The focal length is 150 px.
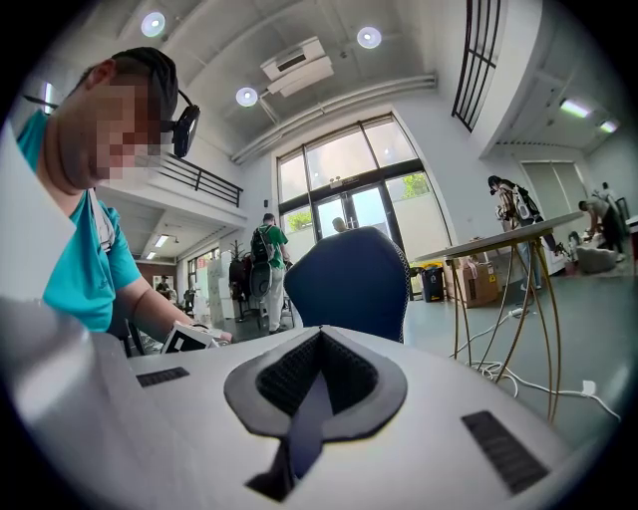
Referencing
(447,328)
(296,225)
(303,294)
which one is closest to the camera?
(303,294)

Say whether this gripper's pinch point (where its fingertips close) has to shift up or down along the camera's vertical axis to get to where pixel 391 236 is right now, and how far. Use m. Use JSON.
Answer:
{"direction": "up", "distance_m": 0.378}

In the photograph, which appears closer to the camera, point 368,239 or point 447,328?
point 368,239

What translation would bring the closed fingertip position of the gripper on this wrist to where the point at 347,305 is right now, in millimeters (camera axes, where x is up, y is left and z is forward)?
(-114, -87, 357)

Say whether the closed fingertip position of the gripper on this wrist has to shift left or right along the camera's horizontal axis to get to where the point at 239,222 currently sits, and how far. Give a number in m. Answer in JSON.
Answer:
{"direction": "left", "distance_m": 2.250}

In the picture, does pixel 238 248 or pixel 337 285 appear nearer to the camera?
pixel 337 285

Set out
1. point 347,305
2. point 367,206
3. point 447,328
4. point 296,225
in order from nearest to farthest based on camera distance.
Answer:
point 347,305
point 447,328
point 367,206
point 296,225

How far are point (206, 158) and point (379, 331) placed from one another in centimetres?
520.8

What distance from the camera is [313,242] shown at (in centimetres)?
342.1

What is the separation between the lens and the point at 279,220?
3.78 meters

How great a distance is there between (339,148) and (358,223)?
216.8 centimetres

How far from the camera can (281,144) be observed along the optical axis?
3.77 metres

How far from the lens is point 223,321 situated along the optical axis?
2980mm

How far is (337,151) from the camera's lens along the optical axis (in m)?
3.45

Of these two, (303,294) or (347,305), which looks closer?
(347,305)

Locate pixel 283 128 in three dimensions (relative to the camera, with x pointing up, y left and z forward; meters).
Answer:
(3.469, 1.084, 3.409)

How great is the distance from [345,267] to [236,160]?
5565 mm

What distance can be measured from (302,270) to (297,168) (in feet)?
13.61

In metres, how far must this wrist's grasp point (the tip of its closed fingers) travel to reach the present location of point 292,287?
0.48

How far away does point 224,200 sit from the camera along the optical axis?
142.07 inches

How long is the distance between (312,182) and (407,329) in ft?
11.89

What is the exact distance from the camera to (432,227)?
8.173 feet

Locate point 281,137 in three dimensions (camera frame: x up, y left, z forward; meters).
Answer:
(3.419, 1.211, 3.720)

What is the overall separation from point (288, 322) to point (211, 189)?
377.8cm

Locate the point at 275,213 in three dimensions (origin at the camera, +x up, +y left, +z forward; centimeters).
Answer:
(102.2, 120.5, 369.5)

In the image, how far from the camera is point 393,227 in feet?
8.94

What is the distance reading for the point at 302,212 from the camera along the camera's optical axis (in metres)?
3.64
